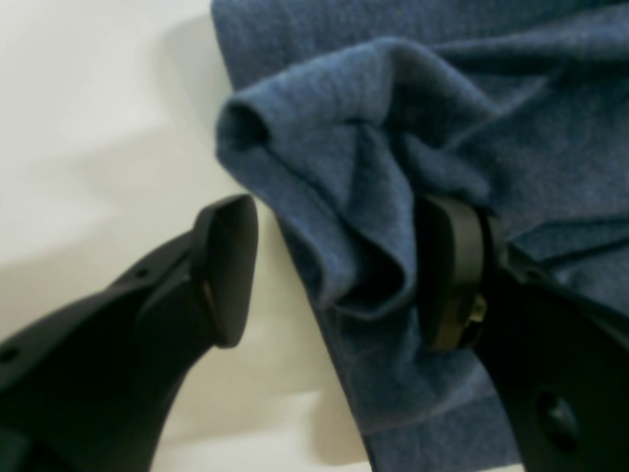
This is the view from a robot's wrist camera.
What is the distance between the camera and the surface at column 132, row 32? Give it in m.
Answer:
0.128 metres
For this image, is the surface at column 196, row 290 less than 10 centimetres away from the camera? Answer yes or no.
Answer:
Yes
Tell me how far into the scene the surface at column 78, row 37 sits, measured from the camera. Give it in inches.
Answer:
5.2 inches
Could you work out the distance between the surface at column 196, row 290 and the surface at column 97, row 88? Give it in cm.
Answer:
9.9 centimetres
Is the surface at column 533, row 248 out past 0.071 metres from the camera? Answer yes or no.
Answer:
Yes
